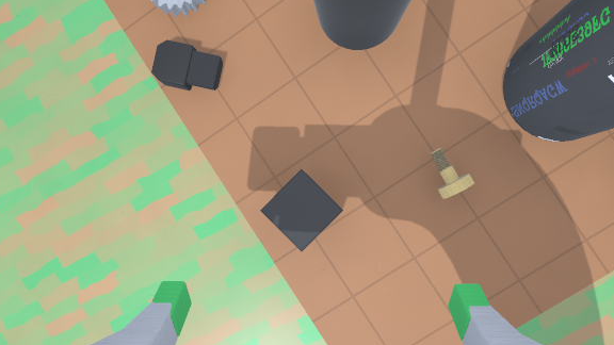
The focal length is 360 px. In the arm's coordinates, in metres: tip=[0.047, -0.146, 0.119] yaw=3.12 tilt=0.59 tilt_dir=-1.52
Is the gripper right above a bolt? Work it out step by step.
Bolt: pixel (450, 177)
Going straight down, the gripper lands at: (325, 259)
Gap right in the picture: about 0.072 m
Gap up in the picture: about 0.050 m
Picture right, in the arm's axes = (cos(yaw), sin(yaw)) = (cos(3.12), sin(3.12)) = (-1.000, 0.022)
Picture up, in the arm's axes = (-sin(yaw), cos(yaw)) = (-0.022, -1.000)
Move = gap right * picture right + gap up * picture up = 0.072 * (-1.000, 0.022) + 0.050 * (-0.022, -1.000) = (-0.073, -0.048) m
New position = tip + move = (0.047, -0.146) + (-0.073, -0.048) = (-0.026, -0.194) m
Length of the move = sqrt((-0.073)^2 + (-0.048)^2) = 0.087 m
Lined up (within 0.02 m)? 0.087 >= 0.02, so no
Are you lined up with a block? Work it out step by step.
Block: pixel (301, 210)
Going straight down, the gripper lands at: (325, 259)
Gap right in the picture: about -0.013 m
Gap up in the picture: about 0.031 m
Picture right, in the arm's axes = (cos(yaw), sin(yaw)) = (cos(3.12), sin(3.12)) = (-1.000, 0.022)
Picture up, in the arm's axes = (-sin(yaw), cos(yaw)) = (-0.022, -1.000)
Move = gap right * picture right + gap up * picture up = -0.013 * (-1.000, 0.022) + 0.031 * (-0.022, -1.000) = (0.012, -0.031) m
New position = tip + move = (0.047, -0.146) + (0.012, -0.031) = (0.059, -0.177) m
Length of the move = sqrt(0.012^2 + (-0.031)^2) = 0.033 m
Lined up (within 0.02 m)? 0.033 >= 0.02, so no
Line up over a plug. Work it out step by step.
Plug: pixel (186, 66)
Going straight down, the gripper lands at: (325, 259)
Gap right in the picture: about -0.086 m
Gap up in the picture: about 0.119 m
Picture right, in the arm's axes = (cos(yaw), sin(yaw)) = (cos(3.12), sin(3.12)) = (-1.000, 0.022)
Picture up, in the arm's axes = (-sin(yaw), cos(yaw)) = (-0.022, -1.000)
Move = gap right * picture right + gap up * picture up = -0.086 * (-1.000, 0.022) + 0.119 * (-0.022, -1.000) = (0.083, -0.121) m
New position = tip + move = (0.047, -0.146) + (0.083, -0.121) = (0.130, -0.267) m
Length of the move = sqrt(0.083^2 + (-0.121)^2) = 0.147 m
Lined up to begin with (within 0.02 m)? 0.147 >= 0.02, so no
